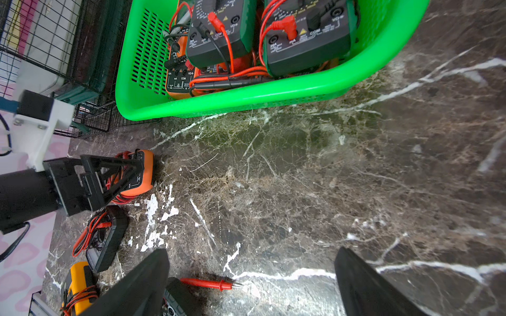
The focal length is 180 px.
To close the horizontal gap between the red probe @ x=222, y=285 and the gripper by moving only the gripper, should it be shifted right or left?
left

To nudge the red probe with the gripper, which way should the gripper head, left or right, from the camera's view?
left

